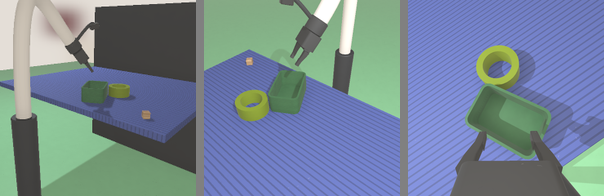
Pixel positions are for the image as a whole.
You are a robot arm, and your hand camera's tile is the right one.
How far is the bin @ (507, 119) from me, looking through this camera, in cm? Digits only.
31.9

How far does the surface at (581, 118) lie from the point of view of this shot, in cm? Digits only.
29.6

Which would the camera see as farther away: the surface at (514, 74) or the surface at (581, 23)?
surface at (581, 23)

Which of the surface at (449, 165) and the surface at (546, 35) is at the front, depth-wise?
surface at (449, 165)

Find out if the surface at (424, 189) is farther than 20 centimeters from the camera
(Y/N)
Y

